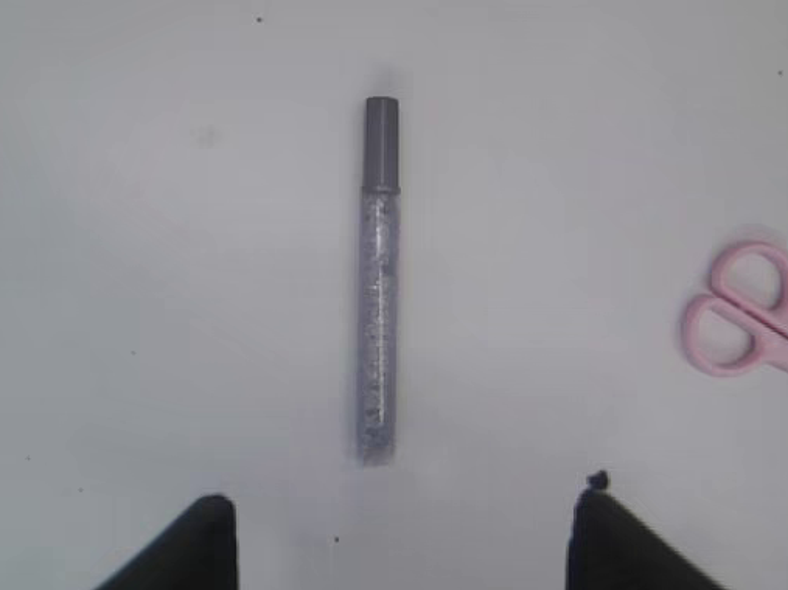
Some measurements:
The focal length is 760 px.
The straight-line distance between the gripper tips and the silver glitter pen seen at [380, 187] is 6.6 inches.
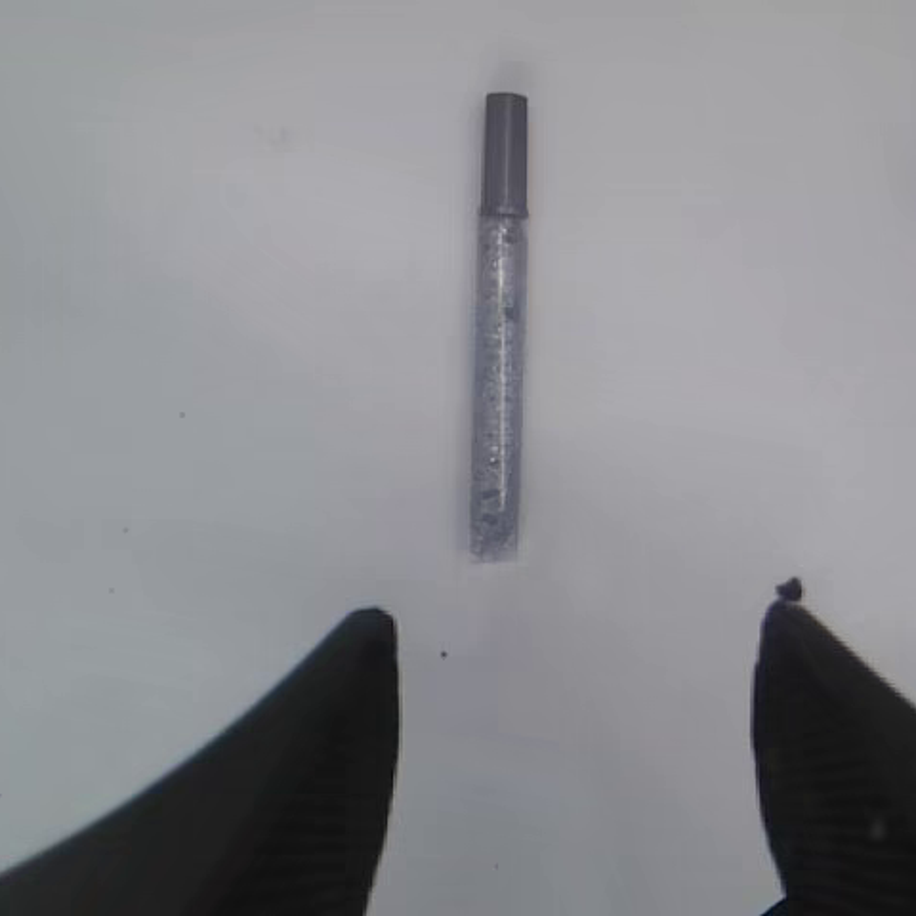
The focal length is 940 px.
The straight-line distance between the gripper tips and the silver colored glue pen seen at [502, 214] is 6.5 inches.
